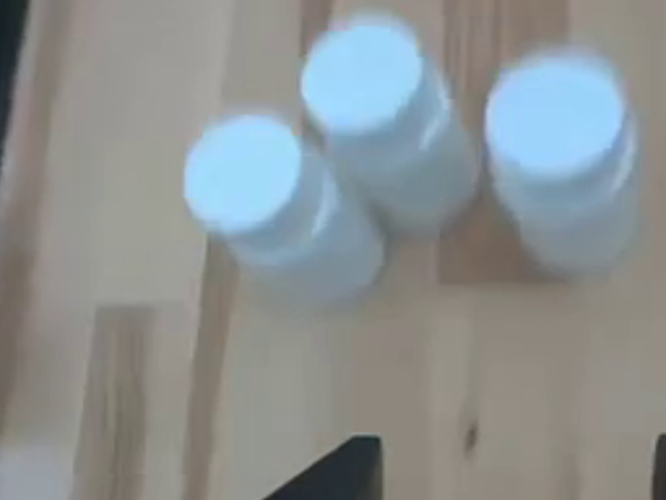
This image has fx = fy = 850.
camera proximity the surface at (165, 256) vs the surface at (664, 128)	surface at (664, 128)
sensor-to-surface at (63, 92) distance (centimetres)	37.4
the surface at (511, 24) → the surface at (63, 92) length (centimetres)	18.8
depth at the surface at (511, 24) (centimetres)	30.9
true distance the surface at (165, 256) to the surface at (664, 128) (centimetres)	18.5
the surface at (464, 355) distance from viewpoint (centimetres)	27.1
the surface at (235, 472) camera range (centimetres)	28.5
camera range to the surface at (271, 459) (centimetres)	28.2
